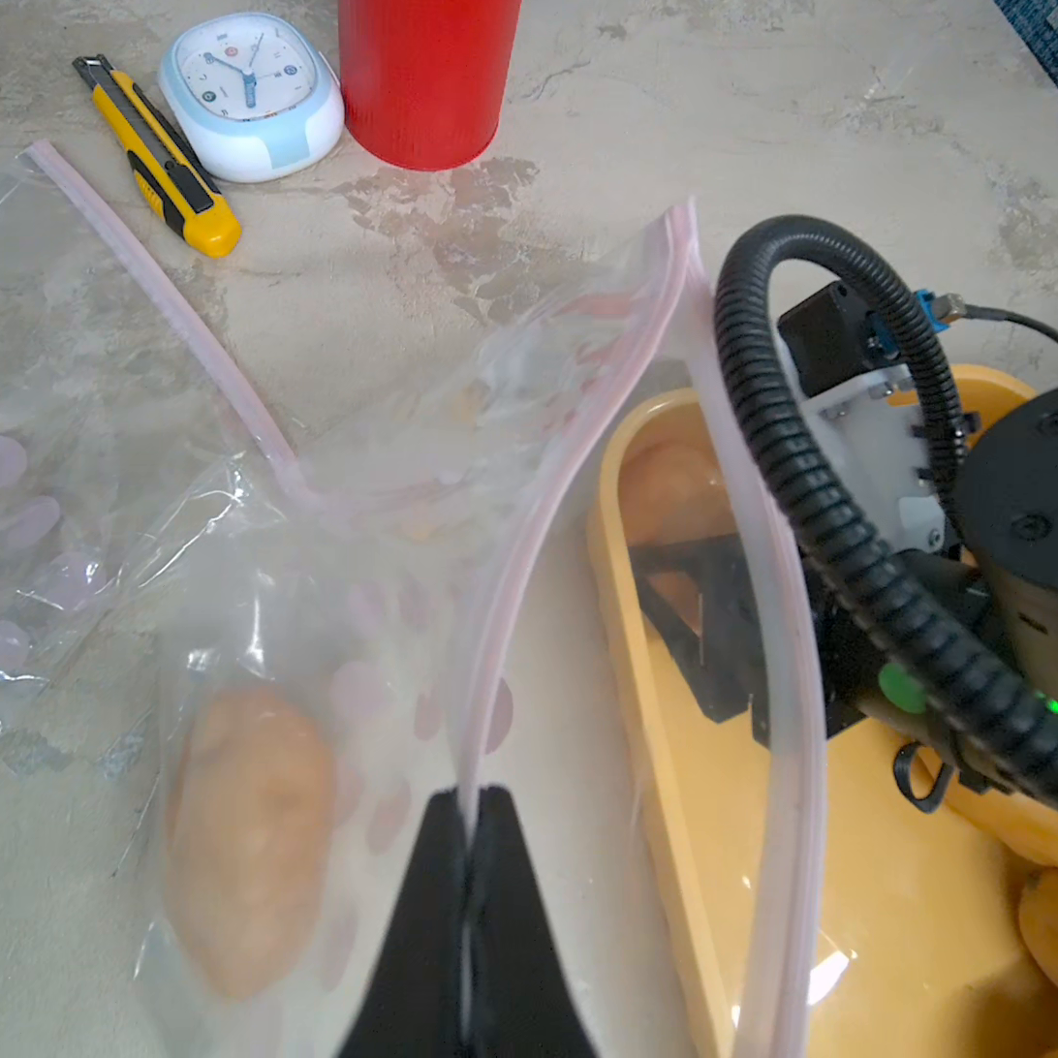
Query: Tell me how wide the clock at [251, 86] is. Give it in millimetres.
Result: About 95mm
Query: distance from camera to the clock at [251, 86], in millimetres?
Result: About 387mm
